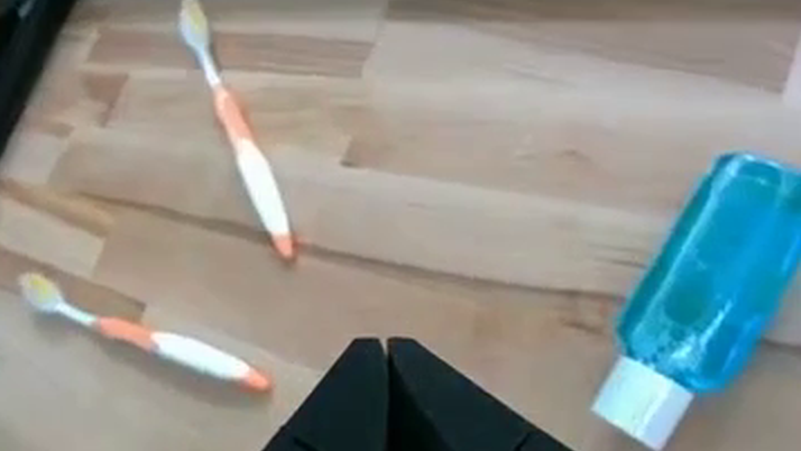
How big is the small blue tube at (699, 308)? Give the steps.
Real span ≈ 8.7 cm
Edges: (628, 432), (782, 166)
Span in pixels = sqrt((782 - 628)^2 + (432 - 166)^2) = 307 px
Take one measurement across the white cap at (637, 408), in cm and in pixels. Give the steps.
Real span ≈ 1.8 cm
Edges: (624, 429), (659, 374)
Span in pixels = sqrt((659 - 624)^2 + (429 - 374)^2) = 65 px
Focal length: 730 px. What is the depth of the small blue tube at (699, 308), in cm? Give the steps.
Depth = focal length * real span / span in pixels = 730 * 8.7 / 307 = 20.7 cm
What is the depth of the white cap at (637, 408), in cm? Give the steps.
Depth = focal length * real span / span in pixels = 730 * 1.8 / 65 = 20.2 cm
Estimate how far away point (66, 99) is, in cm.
47.6
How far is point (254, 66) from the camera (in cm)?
38.3
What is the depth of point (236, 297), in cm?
33.3
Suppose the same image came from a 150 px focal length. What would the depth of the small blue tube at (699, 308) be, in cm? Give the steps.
Depth = focal length * real span / span in pixels = 150 * 8.7 / 307 = 4.3 cm
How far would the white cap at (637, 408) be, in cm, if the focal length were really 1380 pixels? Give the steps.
Depth = focal length * real span / span in pixels = 1380 * 1.8 / 65 = 38.2 cm
